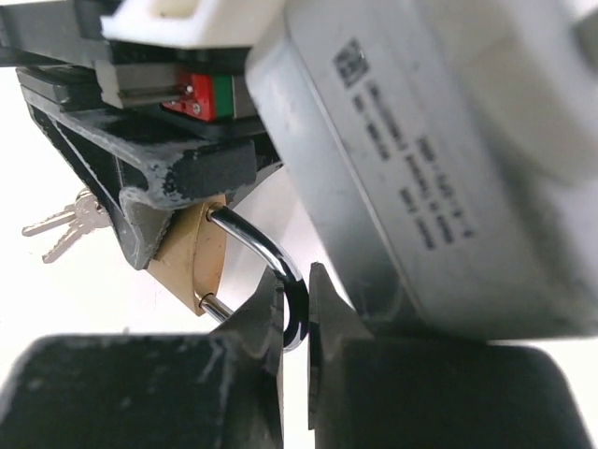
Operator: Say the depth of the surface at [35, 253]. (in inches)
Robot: about 6 inches
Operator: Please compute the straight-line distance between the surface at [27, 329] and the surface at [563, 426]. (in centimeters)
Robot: about 20 centimeters
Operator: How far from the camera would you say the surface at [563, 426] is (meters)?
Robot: about 0.03 meters
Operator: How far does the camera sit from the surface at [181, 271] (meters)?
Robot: about 0.14 meters
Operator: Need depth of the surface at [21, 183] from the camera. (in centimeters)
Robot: about 15 centimeters
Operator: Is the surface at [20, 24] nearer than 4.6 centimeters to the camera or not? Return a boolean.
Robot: false
